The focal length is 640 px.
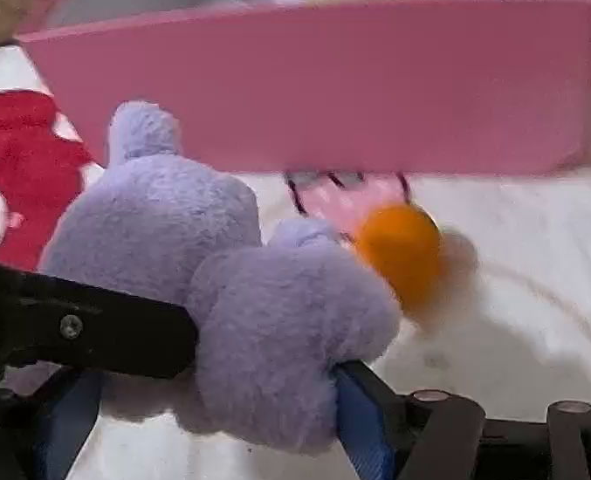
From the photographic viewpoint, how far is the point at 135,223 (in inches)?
5.23

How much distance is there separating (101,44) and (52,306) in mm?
249

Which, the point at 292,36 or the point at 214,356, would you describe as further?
the point at 292,36

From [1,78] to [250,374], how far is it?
1.602 feet

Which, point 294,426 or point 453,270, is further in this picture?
point 453,270

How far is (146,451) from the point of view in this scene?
268 millimetres

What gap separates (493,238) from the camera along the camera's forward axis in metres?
0.314

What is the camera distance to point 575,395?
0.818ft

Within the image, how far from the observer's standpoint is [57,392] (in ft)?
0.334

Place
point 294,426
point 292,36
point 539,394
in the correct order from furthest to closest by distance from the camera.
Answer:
point 292,36 > point 539,394 > point 294,426

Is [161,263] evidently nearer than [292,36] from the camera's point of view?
Yes

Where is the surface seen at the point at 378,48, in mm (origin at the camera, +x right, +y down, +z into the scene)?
(40, -87, 292)

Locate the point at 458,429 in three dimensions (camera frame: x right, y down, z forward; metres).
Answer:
(0.024, 0.027, 0.089)

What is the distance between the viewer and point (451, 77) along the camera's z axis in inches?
11.72

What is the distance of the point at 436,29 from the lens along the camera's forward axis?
0.278 m

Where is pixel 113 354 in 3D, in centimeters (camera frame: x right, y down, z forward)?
(-3.0, 2.0, 10.6)

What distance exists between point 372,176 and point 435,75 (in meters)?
0.079

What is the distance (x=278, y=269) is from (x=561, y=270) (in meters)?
0.209

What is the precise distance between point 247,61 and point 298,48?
1.08 inches

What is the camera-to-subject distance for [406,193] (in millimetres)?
348

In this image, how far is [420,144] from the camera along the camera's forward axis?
0.336m

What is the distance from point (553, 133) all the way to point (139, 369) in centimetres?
26.7

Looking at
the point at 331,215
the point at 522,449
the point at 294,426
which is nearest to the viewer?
the point at 522,449
